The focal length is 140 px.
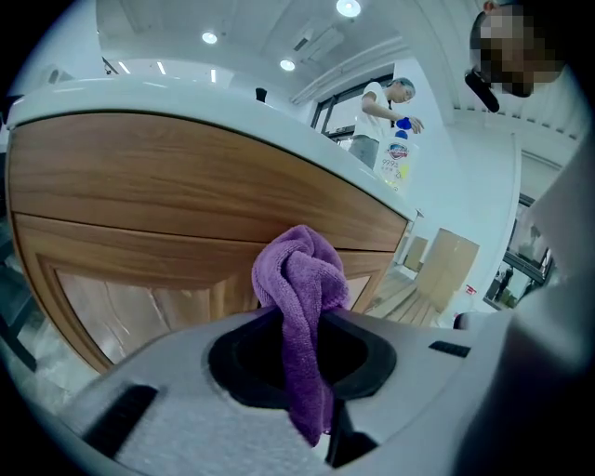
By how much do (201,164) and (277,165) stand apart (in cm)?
5.0

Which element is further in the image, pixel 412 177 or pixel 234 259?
pixel 412 177

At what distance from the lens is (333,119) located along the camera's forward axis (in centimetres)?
373.2

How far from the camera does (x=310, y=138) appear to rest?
9.4 cm

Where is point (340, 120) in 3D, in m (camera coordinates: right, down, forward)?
(1.337, -3.528, 3.483)

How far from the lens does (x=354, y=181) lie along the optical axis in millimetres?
130

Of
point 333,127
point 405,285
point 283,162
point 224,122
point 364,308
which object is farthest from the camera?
point 333,127

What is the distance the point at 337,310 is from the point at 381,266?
0.216 m

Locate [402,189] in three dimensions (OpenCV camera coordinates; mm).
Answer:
(218, -96, 244)

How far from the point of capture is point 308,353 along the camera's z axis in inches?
3.08

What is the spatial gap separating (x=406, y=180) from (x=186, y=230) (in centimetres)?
36.1

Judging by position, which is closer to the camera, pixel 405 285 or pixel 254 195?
pixel 254 195

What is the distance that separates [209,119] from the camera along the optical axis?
0.200 feet

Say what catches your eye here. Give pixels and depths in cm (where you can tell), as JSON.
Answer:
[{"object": "cloth", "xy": [300, 278], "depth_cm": 8.9}, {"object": "door panel", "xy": [129, 288]}]

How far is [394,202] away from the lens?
180mm

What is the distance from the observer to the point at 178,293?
0.285ft

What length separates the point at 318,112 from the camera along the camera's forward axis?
14.322ft

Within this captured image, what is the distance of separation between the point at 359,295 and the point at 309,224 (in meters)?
0.230
